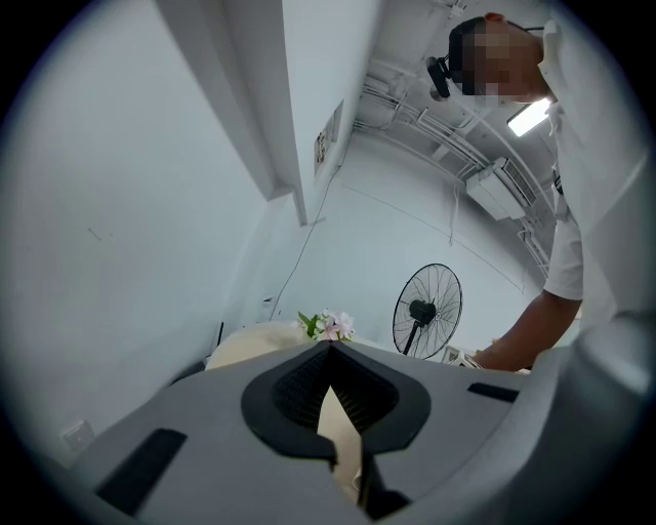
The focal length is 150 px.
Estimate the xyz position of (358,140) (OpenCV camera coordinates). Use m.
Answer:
(0.415, -1.689, 1.813)

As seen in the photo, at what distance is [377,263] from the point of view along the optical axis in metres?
1.71

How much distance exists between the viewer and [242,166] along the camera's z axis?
0.53 meters

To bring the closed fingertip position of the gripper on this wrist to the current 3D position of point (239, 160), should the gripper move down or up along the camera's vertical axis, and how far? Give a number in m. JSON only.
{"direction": "up", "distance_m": 0.449}

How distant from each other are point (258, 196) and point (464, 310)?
2751mm

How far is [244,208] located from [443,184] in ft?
8.57

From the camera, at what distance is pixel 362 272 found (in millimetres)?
1688

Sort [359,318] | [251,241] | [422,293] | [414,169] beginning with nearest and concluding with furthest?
[251,241] → [422,293] → [359,318] → [414,169]

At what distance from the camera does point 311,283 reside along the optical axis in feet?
5.38

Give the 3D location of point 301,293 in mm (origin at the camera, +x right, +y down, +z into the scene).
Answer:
(-284, 340, 1623)

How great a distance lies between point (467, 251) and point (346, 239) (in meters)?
1.86

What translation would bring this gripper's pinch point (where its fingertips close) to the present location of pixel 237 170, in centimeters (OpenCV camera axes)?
(-36.8, -41.5, 39.8)

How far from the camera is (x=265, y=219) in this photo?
874 mm

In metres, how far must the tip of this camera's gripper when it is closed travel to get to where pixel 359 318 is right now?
1.67

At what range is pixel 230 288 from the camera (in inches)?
31.75

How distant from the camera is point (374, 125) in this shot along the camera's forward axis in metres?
1.62

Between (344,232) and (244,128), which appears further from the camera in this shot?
(344,232)

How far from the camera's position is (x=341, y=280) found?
1665mm

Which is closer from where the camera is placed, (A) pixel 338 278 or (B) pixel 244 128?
(B) pixel 244 128

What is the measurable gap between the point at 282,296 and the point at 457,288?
1.64 m

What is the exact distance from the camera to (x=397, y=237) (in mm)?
1753

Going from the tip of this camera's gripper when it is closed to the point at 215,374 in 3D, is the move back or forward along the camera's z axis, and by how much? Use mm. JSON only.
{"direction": "back", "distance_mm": 49}

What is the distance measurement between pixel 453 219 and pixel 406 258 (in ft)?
3.43

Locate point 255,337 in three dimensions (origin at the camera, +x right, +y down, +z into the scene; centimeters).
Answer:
(-24.9, 26.0, 47.1)

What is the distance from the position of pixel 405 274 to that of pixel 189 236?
1917 millimetres

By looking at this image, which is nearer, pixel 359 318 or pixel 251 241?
pixel 251 241

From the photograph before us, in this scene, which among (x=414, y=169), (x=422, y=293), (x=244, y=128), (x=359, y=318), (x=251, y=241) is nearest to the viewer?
(x=244, y=128)
